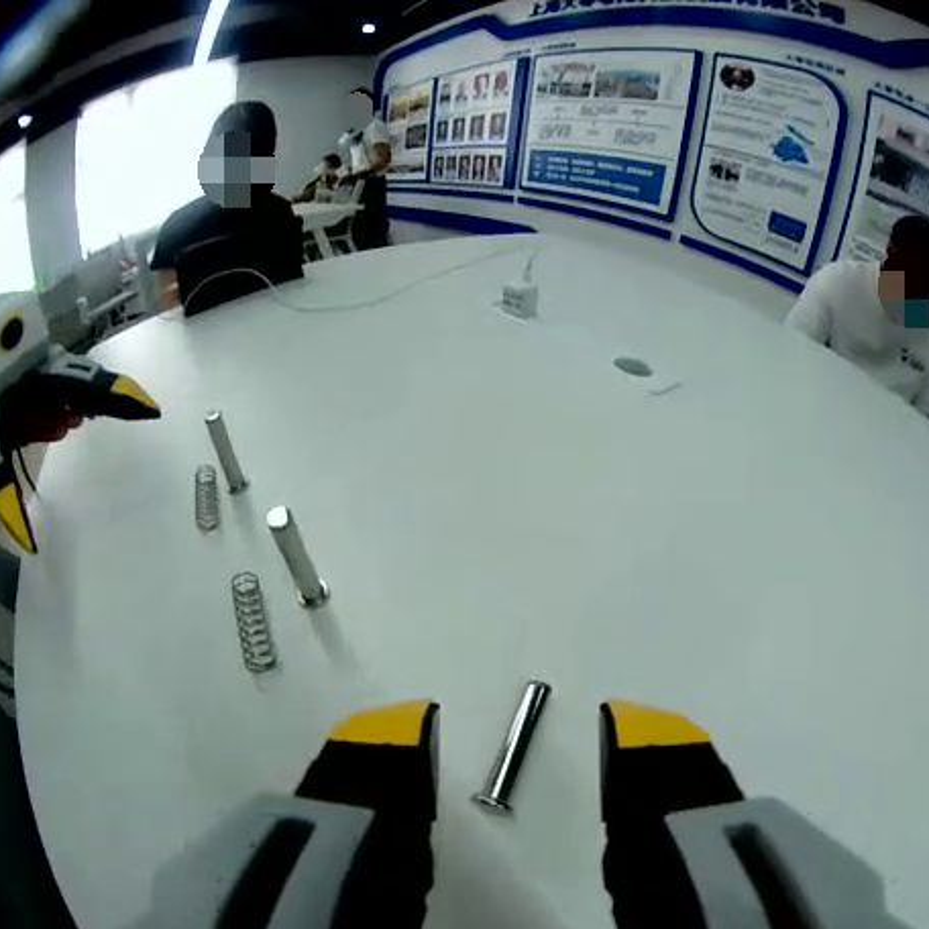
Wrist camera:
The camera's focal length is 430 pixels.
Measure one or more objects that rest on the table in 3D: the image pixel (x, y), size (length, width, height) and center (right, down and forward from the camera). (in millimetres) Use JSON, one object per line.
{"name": "metal pin", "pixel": [312, 591], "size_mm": [13, 10, 59], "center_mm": [-76, 44, 184]}

